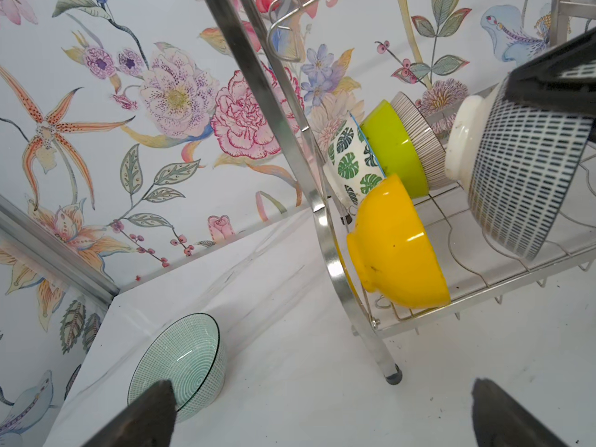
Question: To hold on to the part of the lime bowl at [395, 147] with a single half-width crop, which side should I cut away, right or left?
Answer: left

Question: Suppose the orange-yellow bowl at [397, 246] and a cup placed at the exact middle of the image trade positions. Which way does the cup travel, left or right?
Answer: right

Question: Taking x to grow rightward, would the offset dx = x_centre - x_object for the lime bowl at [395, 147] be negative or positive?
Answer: negative

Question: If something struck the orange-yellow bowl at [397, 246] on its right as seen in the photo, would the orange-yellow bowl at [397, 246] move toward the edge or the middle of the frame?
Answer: the middle

